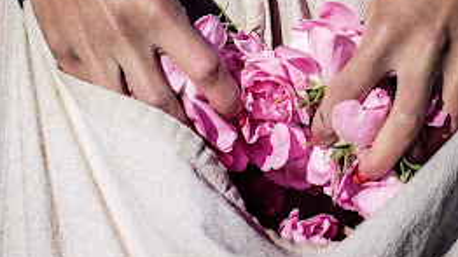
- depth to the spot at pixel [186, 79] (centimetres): 89.5
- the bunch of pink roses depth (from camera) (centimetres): 93.1
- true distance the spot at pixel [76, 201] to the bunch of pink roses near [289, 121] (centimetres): 12.9
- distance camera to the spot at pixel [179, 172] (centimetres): 87.7
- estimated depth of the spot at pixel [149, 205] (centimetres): 88.1
